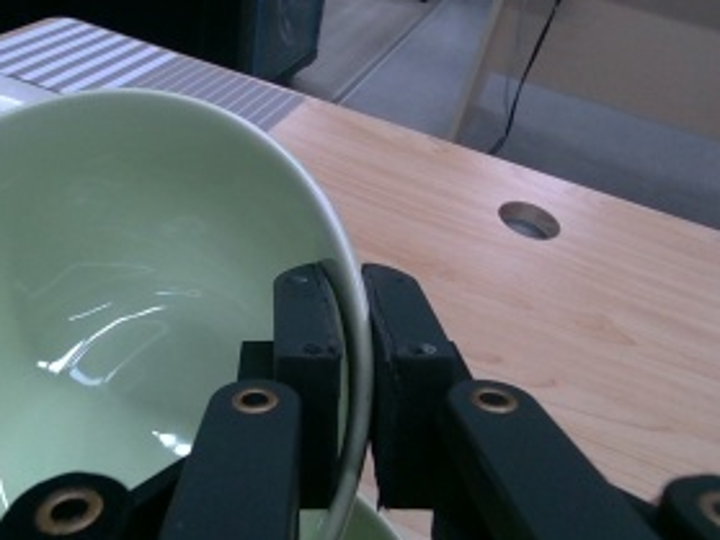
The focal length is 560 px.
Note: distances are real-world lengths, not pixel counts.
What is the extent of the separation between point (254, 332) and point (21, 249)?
7.1 centimetres

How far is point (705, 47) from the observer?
139.5 cm

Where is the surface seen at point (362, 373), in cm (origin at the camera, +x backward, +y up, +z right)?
(-8.7, -1.6, 0.0)

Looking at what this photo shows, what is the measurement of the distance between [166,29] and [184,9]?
0.261 ft

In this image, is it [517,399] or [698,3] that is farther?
[698,3]

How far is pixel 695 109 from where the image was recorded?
1488 millimetres

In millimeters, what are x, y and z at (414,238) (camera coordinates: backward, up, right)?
(-422, 23, 38)

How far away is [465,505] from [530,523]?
0.018m

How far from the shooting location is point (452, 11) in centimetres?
313.5

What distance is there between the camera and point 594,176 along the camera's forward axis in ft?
6.532

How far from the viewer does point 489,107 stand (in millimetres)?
1894

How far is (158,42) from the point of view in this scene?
1.406m

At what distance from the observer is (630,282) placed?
0.434m

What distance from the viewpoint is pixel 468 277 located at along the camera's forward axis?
0.400 m

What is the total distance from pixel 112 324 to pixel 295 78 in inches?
83.14

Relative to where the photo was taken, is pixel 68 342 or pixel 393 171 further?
pixel 393 171

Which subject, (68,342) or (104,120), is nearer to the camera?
(104,120)
